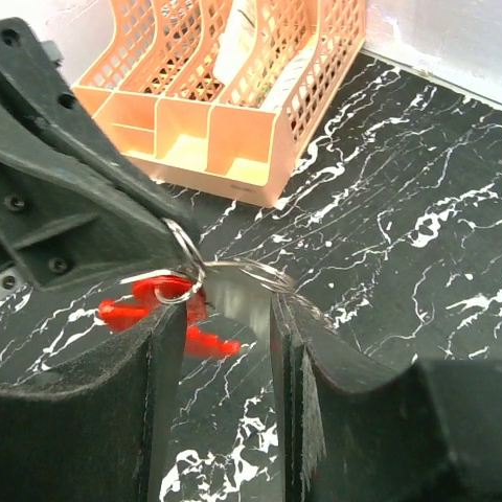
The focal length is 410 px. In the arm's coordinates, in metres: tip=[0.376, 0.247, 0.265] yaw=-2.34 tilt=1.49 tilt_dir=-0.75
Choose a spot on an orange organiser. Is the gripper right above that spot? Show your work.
Orange organiser: at (231, 140)
Going straight down, the gripper lands at: (315, 433)
Offset right in the image ~ -0.058 m
Offset up in the image ~ 0.322 m
Image right, in the arm's axes = (cos(yaw), sin(yaw)) = (cos(-2.34), sin(-2.34)) = (-0.696, -0.718)
Image up, in the arm's axes = (-sin(yaw), cos(yaw)) = (0.718, -0.696)
Move = offset right * image right + offset up * image up = -0.058 * (-0.696, -0.718) + 0.322 * (0.718, -0.696) = (0.272, -0.182) m
Goal = tip + move = (0.376, 0.247) + (0.272, -0.182) = (0.648, 0.065) m
Length of the move = sqrt(0.272**2 + (-0.182)**2) = 0.327 m
Lined up (within 0.02 m)? 0.327 >= 0.02, so no
